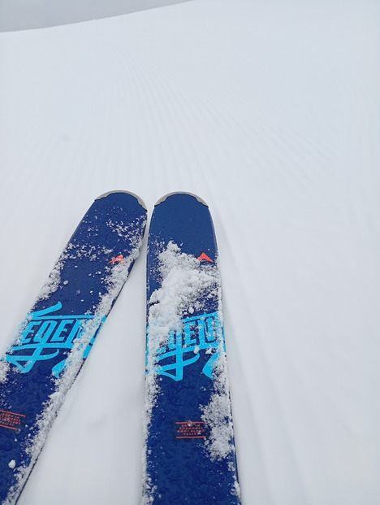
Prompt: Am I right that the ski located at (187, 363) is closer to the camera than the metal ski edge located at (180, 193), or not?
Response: yes

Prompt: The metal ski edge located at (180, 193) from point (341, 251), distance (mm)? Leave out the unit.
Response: 363

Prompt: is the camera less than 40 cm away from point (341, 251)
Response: no

